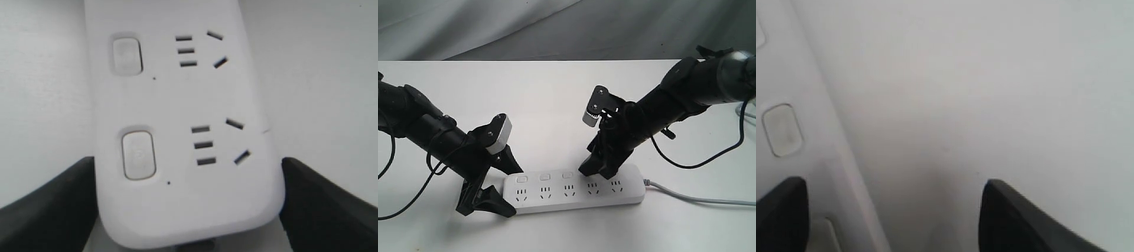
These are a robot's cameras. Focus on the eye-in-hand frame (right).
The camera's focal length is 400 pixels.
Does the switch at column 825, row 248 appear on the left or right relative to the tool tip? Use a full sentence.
The lateral correction needed for the switch at column 825, row 248 is to the left.
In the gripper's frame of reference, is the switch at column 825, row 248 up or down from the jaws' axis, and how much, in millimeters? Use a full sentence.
To line the gripper up with the switch at column 825, row 248 in its own frame, it must move 7 mm down.
